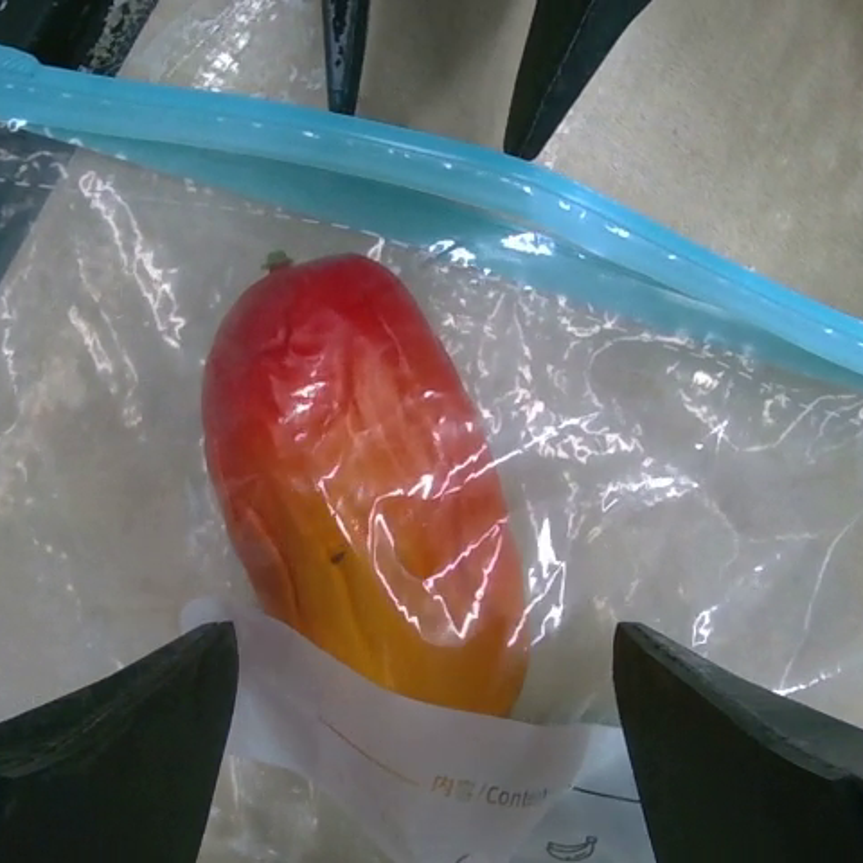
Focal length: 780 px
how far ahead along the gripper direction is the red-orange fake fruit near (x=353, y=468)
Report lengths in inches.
0.5
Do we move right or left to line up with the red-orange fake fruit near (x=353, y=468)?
left
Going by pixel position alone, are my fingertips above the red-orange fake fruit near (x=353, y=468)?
no
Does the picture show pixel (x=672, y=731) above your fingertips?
no
